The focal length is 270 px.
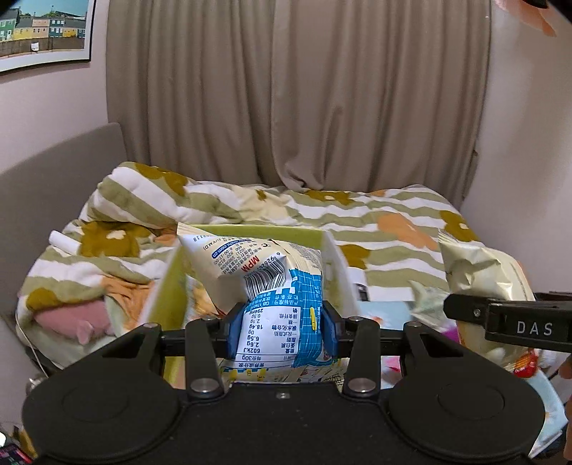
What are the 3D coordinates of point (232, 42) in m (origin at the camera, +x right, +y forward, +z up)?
(-0.260, 1.031, 1.035)

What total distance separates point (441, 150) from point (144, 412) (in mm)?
1731

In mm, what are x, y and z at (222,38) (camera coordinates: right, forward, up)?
(-311, 1017, 1065)

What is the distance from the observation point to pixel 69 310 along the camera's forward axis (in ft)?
1.774

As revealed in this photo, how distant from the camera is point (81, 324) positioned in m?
0.536

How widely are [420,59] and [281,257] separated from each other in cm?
151.8

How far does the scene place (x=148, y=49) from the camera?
101.3 centimetres

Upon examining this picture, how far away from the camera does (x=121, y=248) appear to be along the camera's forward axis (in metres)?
0.785

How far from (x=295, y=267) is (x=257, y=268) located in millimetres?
19

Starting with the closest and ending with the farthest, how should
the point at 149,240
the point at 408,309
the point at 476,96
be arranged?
the point at 408,309
the point at 149,240
the point at 476,96

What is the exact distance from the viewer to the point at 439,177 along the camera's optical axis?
1430mm

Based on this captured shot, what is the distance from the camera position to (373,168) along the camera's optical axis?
146.1 centimetres

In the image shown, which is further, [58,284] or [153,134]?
[153,134]

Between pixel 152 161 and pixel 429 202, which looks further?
pixel 152 161

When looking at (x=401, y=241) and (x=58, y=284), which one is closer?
(x=58, y=284)

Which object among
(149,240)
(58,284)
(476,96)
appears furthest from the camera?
(476,96)

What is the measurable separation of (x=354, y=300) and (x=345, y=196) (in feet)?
3.545

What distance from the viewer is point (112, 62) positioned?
997mm

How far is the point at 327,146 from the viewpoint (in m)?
1.308

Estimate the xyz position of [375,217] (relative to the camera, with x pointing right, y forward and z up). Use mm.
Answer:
(399, 1103, 132)

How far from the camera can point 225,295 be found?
139 millimetres

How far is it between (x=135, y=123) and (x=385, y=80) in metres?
1.401

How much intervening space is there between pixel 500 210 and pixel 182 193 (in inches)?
60.33
